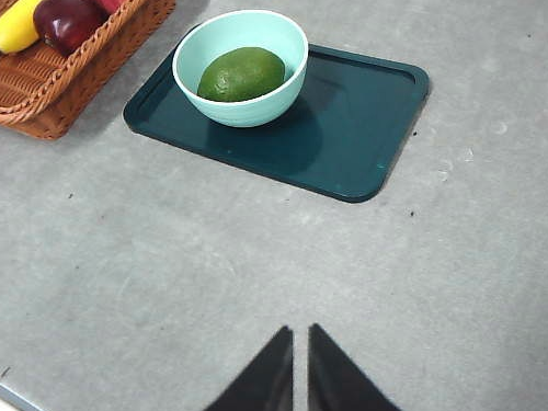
How much jaw opening does the teal bowl require? Around 11.4 cm
What depth does the camera see the teal bowl at? Around 40.5 cm
